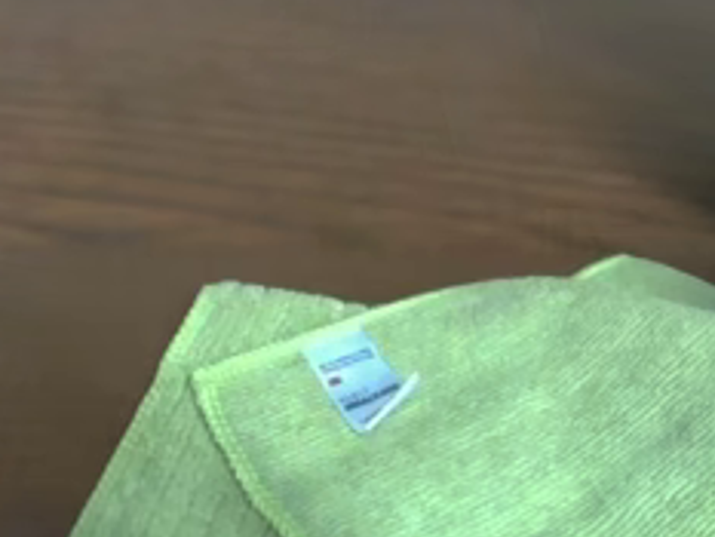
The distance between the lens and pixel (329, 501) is 24.9 cm.
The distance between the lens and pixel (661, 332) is 30.3 cm.
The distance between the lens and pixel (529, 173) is 38.9 cm.
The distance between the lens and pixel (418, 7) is 46.4 cm.
